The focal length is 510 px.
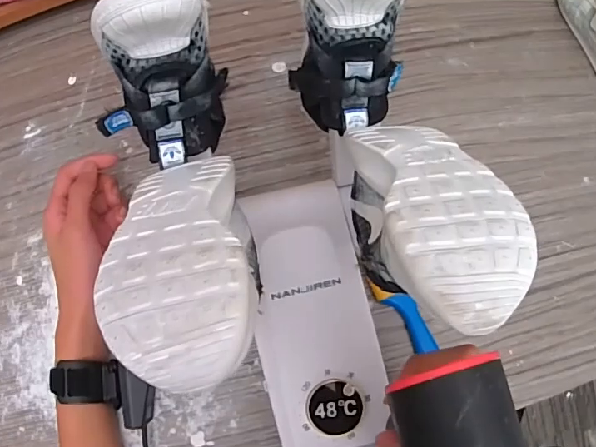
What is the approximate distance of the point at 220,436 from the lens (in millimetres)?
422

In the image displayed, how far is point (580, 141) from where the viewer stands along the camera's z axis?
51.7 cm

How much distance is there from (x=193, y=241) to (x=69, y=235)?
7.66 inches

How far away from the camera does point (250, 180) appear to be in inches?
19.66

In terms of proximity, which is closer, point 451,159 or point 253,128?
point 451,159

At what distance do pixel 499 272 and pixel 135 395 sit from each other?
1.021ft

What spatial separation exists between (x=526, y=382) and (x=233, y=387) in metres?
0.280

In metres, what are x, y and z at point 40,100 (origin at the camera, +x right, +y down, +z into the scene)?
(-0.286, -0.144, 0.509)

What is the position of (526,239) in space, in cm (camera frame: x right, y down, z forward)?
(11.1, 0.6, 23.1)

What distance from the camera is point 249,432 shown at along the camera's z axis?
0.424 m

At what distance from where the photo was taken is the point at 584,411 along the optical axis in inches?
47.91

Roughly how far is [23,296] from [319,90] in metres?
0.344

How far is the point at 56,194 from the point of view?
414 mm

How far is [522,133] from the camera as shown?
51.3cm

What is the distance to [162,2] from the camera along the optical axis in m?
0.259

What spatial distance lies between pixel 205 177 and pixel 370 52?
13.7cm

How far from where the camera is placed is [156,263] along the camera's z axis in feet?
0.769

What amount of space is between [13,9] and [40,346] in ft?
1.212

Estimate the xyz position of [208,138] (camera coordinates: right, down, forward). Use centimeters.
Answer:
(-6.3, -6.0, 35.2)
